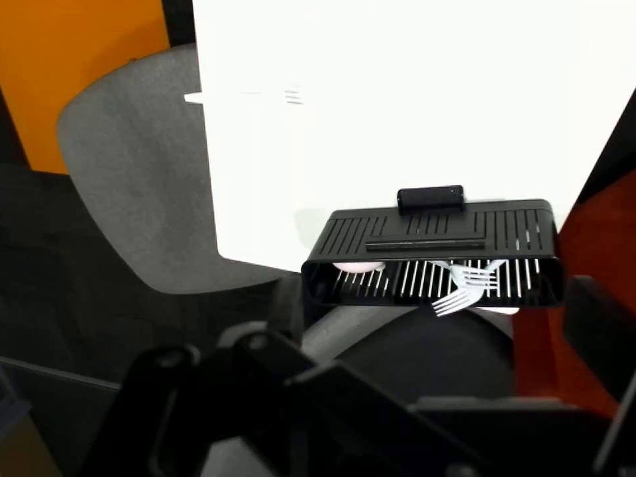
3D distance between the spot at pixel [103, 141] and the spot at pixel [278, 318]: 38.4 inches
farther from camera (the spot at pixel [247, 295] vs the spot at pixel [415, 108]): the spot at pixel [247, 295]
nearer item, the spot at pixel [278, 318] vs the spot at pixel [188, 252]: the spot at pixel [278, 318]
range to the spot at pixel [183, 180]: 39.1 inches
